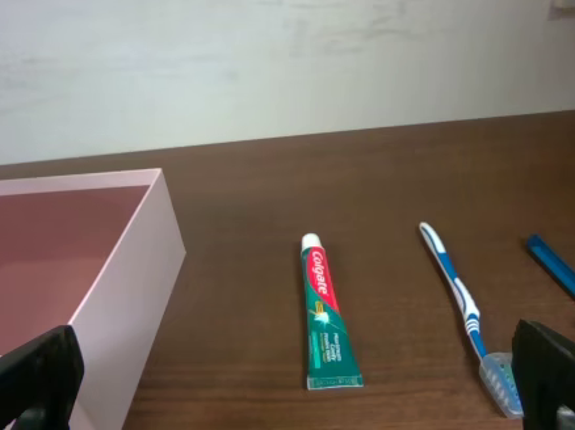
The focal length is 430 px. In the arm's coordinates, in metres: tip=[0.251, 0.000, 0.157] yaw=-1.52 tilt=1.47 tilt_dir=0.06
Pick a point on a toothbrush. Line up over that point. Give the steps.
Toothbrush: pixel (503, 386)
Where the gripper would land: below the image
Gap right in the image: about 0.045 m
Gap up in the image: about -0.009 m (as if seen from straight overhead; perspective puts the point's pixel above the landing spot)
Image right, in the arm's axes = (cos(yaw), sin(yaw)) = (cos(-1.52), sin(-1.52)) = (0.051, -0.999)
Image up, in the arm's axes = (-sin(yaw), cos(yaw)) = (0.999, 0.051)
Move = gap right * image right + gap up * image up = 0.045 * (0.051, -0.999) + (-0.009) * (0.999, 0.051) = (-0.007, -0.045) m
New position = tip + move = (0.251, 0.000) + (-0.007, -0.045) = (0.244, -0.045) m
Distance to move = sqrt((-0.007)^2 + (-0.045)^2) = 0.046 m
Already lined up (within 0.02 m)? 0.046 >= 0.02, so no
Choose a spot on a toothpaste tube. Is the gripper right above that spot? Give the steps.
Toothpaste tube: pixel (334, 369)
Where the gripper would land: below the image
Gap right in the image: about 0.014 m
Gap up in the image: about 0.112 m
Image right, in the arm's axes = (cos(yaw), sin(yaw)) = (cos(-1.52), sin(-1.52)) = (0.051, -0.999)
Image up, in the arm's axes = (-sin(yaw), cos(yaw)) = (0.999, 0.051)
Move = gap right * image right + gap up * image up = 0.014 * (0.051, -0.999) + 0.112 * (0.999, 0.051) = (0.113, -0.008) m
New position = tip + move = (0.251, 0.000) + (0.113, -0.008) = (0.364, -0.008) m
Distance to move = sqrt(0.113^2 + (-0.008)^2) = 0.113 m
Lined up (within 0.02 m)? 0.113 >= 0.02, so no
